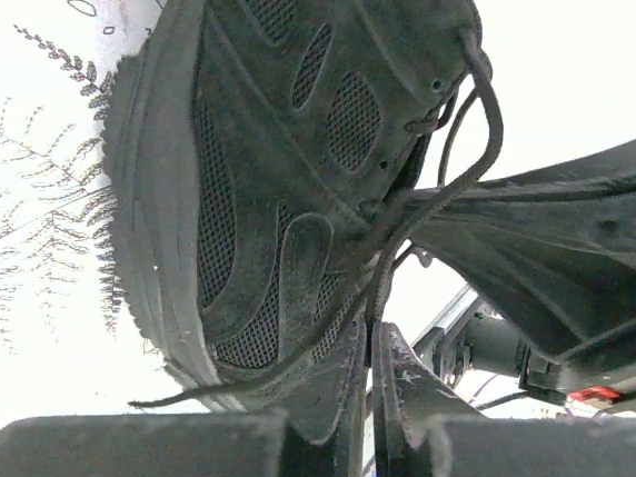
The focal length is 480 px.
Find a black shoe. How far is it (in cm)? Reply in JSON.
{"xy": [282, 95], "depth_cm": 14.1}
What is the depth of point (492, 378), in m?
0.617
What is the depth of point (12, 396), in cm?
14.4
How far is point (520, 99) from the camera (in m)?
0.658
